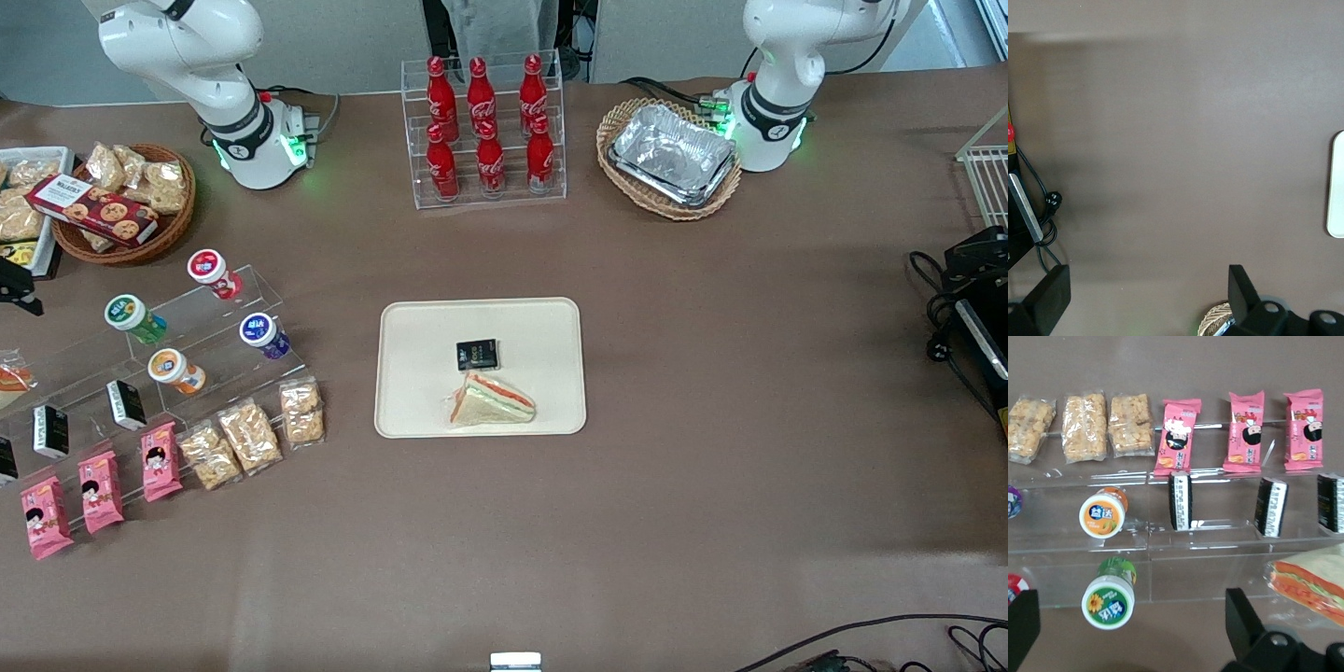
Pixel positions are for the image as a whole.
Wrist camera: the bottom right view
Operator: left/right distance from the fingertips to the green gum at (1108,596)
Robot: 4.1 centimetres left
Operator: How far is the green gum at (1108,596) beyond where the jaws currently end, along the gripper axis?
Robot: 17.0 centimetres
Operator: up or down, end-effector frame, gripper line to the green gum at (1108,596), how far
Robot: 8.9 centimetres down
